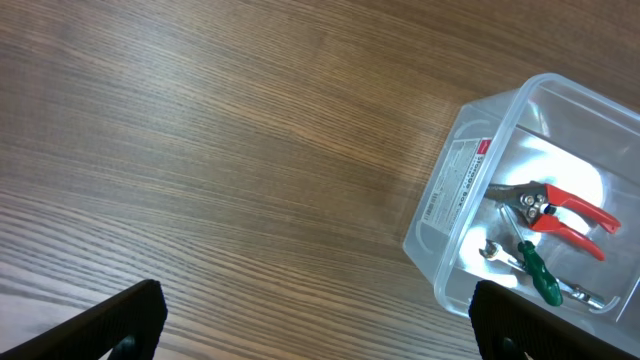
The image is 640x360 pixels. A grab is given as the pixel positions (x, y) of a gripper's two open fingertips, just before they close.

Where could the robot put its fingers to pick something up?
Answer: [[516, 278], [548, 262]]

